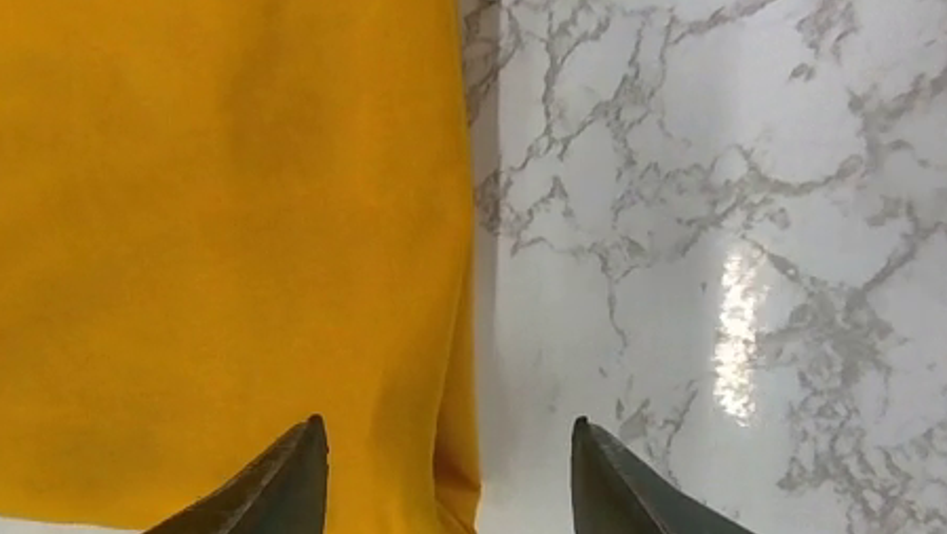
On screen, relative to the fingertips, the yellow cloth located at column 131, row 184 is higher.
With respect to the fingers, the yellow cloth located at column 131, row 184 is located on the left.
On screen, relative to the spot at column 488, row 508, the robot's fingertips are higher.
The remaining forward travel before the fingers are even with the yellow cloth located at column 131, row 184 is 60 mm.
